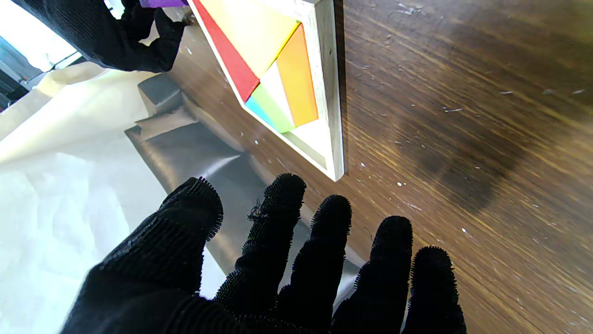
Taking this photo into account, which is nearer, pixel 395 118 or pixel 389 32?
pixel 389 32

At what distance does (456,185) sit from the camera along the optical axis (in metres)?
0.136

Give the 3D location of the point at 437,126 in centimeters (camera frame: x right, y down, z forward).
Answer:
(6.9, -2.4, 11.9)

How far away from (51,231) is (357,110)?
819 mm

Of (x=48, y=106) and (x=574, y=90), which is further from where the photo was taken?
(x=48, y=106)

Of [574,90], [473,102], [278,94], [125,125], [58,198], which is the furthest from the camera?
[125,125]

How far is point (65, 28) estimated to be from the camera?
215 mm

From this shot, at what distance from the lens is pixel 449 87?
0.100 meters

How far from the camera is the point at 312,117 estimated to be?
19.5 centimetres

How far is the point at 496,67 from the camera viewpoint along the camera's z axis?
82 millimetres

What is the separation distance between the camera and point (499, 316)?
19.9 centimetres

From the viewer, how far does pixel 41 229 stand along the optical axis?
0.637m

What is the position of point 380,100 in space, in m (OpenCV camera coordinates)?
(0.048, -0.041, 0.136)

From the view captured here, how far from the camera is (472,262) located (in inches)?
6.94

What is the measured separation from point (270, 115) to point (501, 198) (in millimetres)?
201

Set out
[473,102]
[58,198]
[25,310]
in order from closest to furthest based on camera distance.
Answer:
[473,102]
[25,310]
[58,198]

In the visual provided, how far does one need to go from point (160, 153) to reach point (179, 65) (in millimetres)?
259

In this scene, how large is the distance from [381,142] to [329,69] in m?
0.057

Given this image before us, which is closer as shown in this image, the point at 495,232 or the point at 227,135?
the point at 495,232

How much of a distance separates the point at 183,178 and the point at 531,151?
2.163ft

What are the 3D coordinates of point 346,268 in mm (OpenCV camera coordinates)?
(105, 170, 471)

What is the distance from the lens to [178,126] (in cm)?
74.0
